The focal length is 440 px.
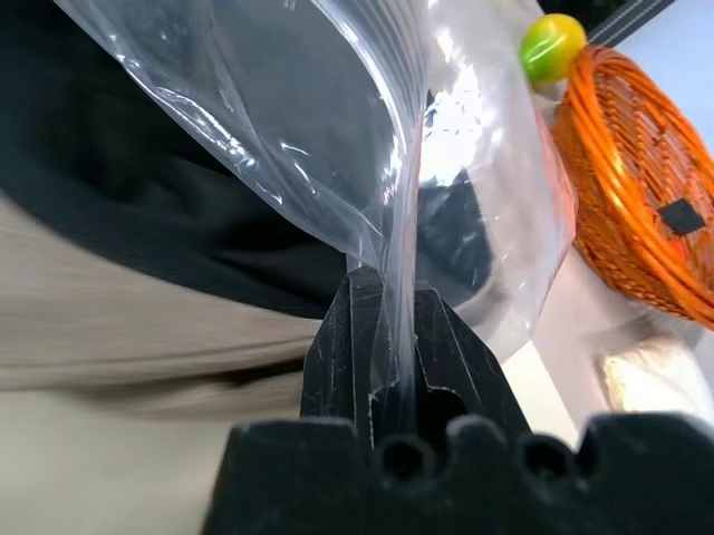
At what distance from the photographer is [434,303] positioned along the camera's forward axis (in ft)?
0.265

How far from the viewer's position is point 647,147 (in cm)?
42.0

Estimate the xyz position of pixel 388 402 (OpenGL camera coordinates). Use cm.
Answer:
(0.6, -2.1, -6.6)

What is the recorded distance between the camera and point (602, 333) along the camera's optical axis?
31.3 cm

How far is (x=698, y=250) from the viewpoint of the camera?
0.380 metres

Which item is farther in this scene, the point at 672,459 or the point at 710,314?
the point at 710,314

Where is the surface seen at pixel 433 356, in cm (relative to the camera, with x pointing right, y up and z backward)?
(1.3, -1.4, -7.0)

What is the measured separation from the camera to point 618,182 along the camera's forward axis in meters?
0.263

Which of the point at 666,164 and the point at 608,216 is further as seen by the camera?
the point at 666,164

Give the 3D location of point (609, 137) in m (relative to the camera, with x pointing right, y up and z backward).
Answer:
(0.155, 0.077, -0.262)

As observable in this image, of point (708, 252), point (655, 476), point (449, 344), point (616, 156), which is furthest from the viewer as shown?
point (708, 252)

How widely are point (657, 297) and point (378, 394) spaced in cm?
32.9

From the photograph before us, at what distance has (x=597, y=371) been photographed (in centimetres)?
28.7

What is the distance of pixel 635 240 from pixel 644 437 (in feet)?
0.864

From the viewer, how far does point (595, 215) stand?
29.8 cm

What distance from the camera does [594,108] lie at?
0.883 feet

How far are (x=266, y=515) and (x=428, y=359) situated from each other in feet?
0.111

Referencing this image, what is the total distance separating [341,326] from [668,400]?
0.325 metres

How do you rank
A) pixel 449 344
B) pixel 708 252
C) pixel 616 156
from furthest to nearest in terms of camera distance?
pixel 708 252
pixel 616 156
pixel 449 344

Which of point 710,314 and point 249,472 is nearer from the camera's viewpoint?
point 249,472

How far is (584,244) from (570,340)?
8.0 centimetres

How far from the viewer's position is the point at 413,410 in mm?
68

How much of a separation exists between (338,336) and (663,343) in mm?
349
